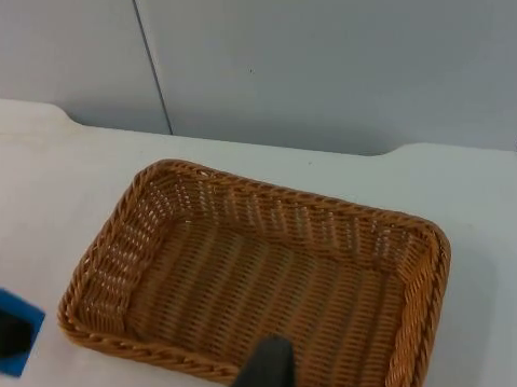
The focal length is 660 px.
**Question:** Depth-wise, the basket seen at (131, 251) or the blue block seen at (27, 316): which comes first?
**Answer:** the blue block

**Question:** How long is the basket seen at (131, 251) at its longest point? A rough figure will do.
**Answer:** 30 cm

